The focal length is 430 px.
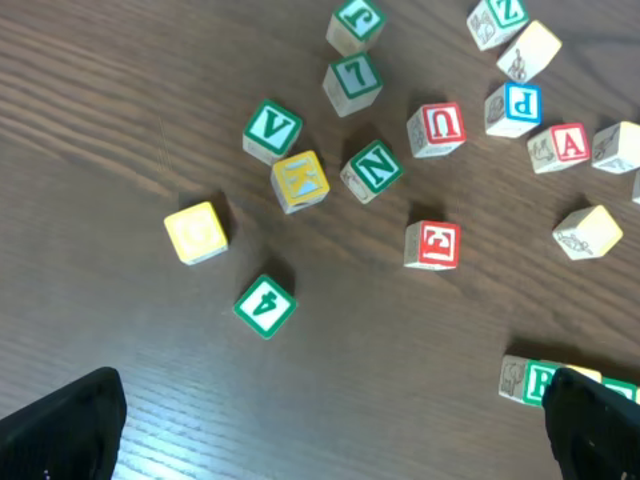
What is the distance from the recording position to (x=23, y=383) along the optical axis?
27.2 centimetres

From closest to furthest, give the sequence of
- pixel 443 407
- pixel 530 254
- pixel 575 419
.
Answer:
pixel 575 419 → pixel 443 407 → pixel 530 254

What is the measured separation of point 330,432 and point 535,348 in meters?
0.17

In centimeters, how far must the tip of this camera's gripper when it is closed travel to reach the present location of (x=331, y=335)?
21.4

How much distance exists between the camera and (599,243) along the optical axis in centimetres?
31.7

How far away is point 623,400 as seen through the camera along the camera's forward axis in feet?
0.24

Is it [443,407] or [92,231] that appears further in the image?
[443,407]

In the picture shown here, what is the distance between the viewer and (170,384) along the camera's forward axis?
28.5cm

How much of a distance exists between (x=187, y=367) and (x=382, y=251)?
157 millimetres

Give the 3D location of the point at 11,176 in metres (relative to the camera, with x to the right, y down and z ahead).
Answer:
(-0.202, -0.042, 0.287)

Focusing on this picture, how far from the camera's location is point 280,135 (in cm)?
28.9

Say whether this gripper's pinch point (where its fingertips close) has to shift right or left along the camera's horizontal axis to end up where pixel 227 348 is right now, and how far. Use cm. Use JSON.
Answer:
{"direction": "left", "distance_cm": 6.4}

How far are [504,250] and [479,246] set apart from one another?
2.2 centimetres

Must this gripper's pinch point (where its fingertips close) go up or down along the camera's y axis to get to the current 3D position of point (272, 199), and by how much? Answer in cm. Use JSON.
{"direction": "up", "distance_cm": 6.3}

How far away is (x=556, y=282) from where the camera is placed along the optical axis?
34.1 cm

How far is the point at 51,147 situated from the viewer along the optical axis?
0.963 feet

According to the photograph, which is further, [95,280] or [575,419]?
[95,280]

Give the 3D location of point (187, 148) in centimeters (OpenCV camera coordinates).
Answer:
(-9.3, -6.4, 30.8)

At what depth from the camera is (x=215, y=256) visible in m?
0.30

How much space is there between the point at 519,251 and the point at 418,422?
0.15 meters

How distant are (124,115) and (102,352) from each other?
161 mm

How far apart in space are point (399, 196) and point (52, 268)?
244mm

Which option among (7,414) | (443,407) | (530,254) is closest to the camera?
(7,414)

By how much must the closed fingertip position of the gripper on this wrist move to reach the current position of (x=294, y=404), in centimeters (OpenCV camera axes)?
(-1.9, 7.9, 20.1)

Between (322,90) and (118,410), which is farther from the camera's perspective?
(322,90)

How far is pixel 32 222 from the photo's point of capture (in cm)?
28.6

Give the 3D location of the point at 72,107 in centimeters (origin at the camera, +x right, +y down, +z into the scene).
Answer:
(-16.9, -9.1, 30.0)
